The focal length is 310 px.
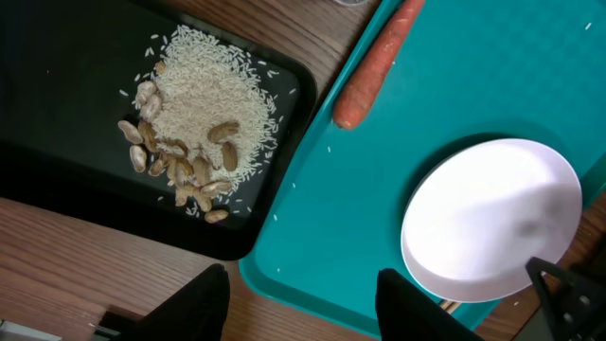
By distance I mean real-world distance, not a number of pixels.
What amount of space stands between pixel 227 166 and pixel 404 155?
0.554 feet

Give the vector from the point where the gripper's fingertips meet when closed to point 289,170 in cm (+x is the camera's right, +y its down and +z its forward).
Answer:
(-1.3, -3.4, 19.5)

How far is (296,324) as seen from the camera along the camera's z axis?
0.368 meters

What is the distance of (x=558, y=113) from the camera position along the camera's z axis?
29.7 centimetres

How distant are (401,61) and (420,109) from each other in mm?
48

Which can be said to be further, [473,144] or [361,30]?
[473,144]

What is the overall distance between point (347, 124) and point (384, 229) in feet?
0.437

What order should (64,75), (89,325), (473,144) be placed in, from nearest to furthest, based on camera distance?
(64,75), (473,144), (89,325)

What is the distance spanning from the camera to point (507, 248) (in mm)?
349

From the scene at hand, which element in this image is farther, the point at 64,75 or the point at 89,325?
the point at 89,325

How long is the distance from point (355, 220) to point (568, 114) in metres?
0.233

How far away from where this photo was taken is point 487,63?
10.83 inches

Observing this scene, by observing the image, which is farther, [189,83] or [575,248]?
[575,248]

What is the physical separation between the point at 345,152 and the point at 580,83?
0.762 feet

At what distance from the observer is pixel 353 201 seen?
0.313 m

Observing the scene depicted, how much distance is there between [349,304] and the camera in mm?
362

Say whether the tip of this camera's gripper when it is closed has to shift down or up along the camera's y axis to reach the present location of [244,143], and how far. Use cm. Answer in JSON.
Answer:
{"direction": "up", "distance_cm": 5.9}

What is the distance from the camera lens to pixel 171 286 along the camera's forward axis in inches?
13.16

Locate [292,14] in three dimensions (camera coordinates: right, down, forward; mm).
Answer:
(-10, -128, 250)

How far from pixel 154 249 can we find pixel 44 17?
220 mm

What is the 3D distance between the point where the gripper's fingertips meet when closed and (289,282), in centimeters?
26.5

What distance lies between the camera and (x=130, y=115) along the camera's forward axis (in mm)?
264

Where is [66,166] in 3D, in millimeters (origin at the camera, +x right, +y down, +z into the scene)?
(-215, -5, 276)

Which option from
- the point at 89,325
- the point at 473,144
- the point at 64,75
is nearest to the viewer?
the point at 64,75

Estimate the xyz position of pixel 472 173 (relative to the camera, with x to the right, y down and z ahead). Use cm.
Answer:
(17.1, 0.2, 31.1)

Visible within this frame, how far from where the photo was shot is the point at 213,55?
9.92 inches

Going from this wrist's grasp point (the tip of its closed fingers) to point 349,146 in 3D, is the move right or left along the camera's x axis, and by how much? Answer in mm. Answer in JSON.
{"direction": "right", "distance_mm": 44}
